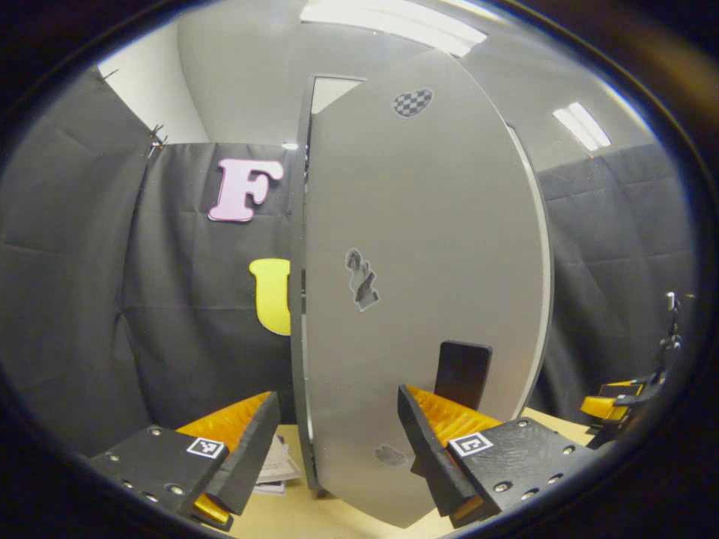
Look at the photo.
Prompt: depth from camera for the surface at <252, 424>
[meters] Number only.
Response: 0.083

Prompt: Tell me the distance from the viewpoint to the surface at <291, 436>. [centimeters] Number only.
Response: 63.0

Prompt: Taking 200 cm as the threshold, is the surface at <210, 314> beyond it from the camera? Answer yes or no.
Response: no

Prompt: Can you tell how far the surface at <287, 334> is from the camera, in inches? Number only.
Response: 33.0

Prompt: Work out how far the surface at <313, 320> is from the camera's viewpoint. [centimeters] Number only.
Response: 30.1

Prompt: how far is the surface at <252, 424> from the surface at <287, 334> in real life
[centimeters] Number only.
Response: 81.1

